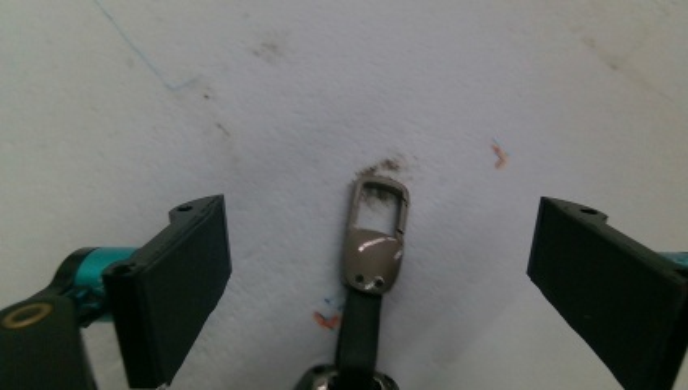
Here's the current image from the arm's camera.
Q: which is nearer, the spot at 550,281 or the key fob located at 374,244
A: The spot at 550,281
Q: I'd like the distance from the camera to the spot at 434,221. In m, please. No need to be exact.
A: About 0.14 m
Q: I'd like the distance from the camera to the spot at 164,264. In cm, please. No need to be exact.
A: About 7 cm
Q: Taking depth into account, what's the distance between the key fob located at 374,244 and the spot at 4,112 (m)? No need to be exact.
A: About 0.14 m
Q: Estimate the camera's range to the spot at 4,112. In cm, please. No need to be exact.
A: About 12 cm
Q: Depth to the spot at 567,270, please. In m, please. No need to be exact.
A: About 0.09 m
